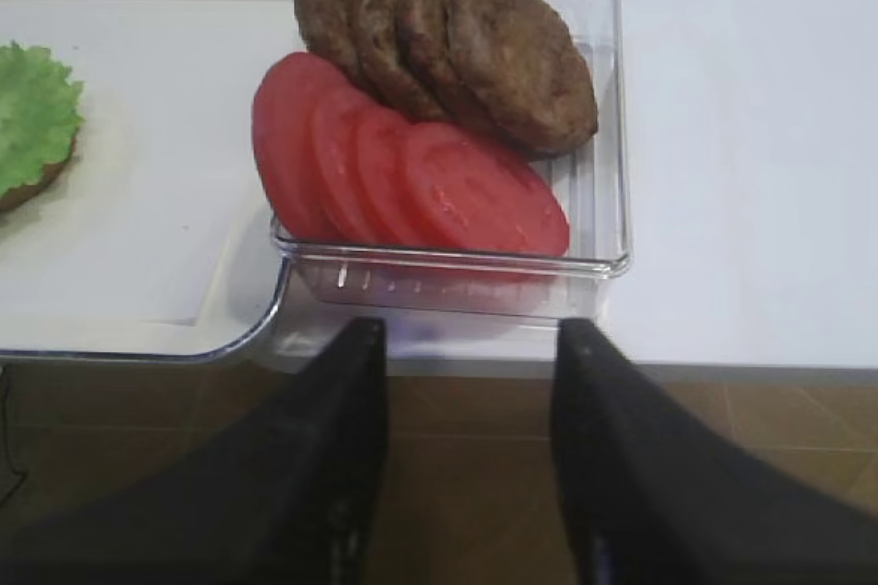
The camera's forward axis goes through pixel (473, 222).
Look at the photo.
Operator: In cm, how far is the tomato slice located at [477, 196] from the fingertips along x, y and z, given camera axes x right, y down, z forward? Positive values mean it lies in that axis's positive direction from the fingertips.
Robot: (0.2, -3.6, 17.6)
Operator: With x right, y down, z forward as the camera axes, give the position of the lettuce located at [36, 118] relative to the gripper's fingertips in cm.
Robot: (-20.3, -7.3, 22.0)
